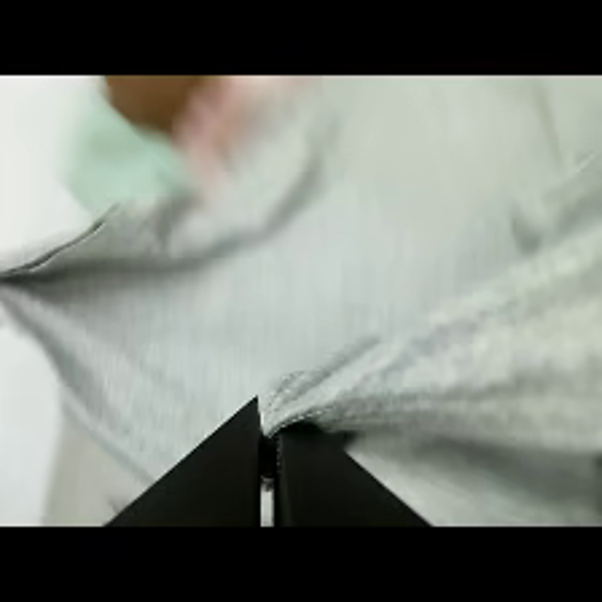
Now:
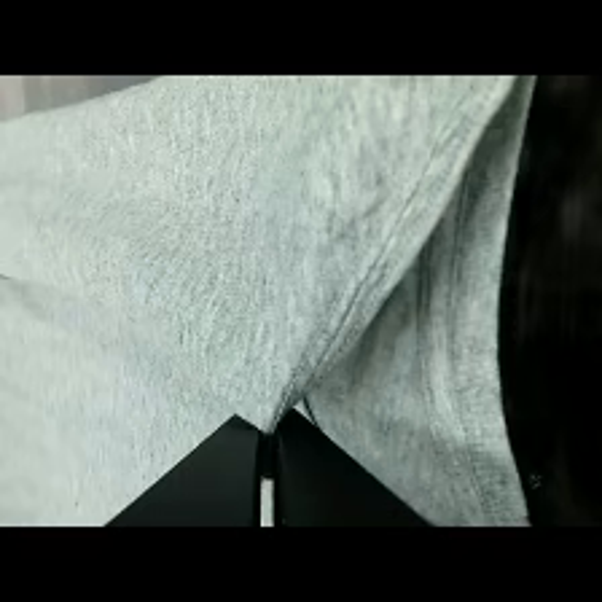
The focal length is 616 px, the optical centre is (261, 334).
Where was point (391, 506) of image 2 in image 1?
on the gripper
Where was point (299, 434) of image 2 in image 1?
on the gripper
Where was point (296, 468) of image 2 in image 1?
on the gripper
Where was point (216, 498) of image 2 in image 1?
on the gripper
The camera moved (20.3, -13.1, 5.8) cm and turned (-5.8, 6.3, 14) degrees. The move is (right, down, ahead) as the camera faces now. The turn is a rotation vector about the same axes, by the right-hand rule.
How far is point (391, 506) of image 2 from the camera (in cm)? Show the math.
Match in image 1: it moves with the camera, so can't triangulate
Estimated depth ≈ 12.6 cm
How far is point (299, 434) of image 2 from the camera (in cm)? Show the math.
Match in image 1: it moves with the camera, so can't triangulate
Estimated depth ≈ 16.6 cm
